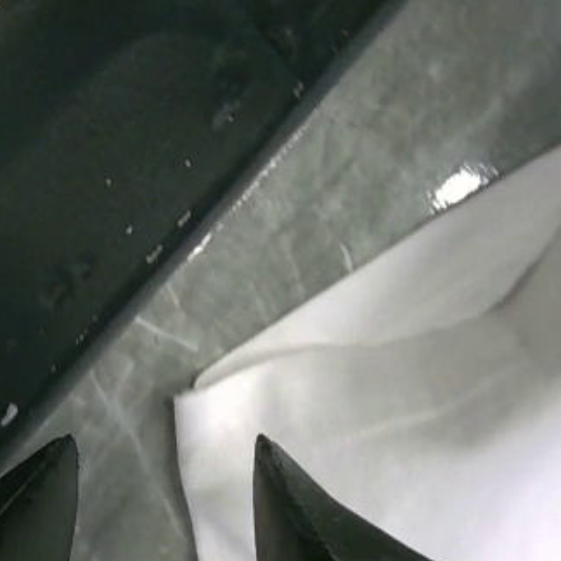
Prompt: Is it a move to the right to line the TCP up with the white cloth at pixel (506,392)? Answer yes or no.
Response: Yes.

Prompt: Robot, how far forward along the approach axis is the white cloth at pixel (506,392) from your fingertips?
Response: About 2.6 centimetres.

